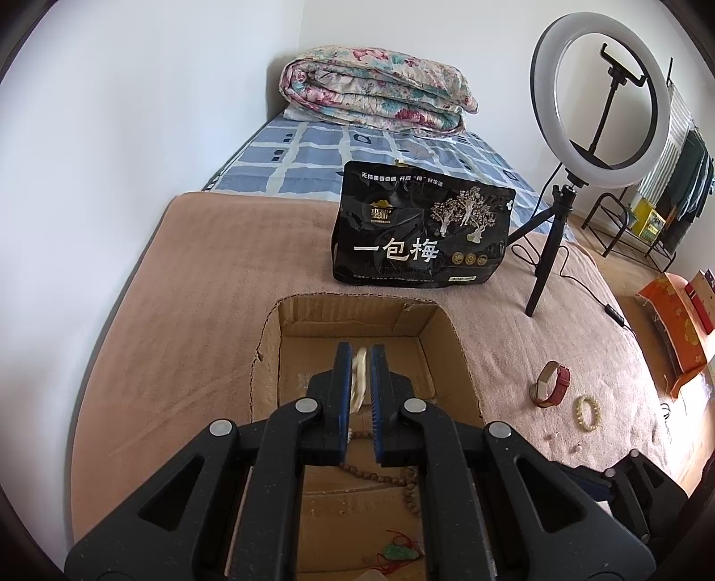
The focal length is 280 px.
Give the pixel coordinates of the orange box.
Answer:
(675, 330)

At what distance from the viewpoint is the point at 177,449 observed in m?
0.177

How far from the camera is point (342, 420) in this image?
0.076 m

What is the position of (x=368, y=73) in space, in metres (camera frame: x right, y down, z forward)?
(0.032, -0.722, 0.758)

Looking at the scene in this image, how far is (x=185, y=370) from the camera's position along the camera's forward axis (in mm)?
232

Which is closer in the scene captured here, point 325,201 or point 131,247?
point 131,247

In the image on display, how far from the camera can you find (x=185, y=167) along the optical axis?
1.347 feet

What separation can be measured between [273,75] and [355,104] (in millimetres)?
335

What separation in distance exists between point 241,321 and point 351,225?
16.5 cm

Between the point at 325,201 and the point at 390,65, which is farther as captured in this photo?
the point at 390,65

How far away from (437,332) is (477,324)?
0.106 metres

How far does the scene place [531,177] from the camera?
154.8cm

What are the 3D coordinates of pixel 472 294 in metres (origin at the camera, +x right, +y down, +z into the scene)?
(0.166, 0.019, 0.382)

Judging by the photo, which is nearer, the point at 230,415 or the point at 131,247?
the point at 230,415

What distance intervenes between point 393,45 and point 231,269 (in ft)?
4.567

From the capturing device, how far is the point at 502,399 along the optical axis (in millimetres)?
270

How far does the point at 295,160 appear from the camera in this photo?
62.7 cm

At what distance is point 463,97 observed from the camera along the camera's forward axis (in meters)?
0.791

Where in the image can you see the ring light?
(602, 105)
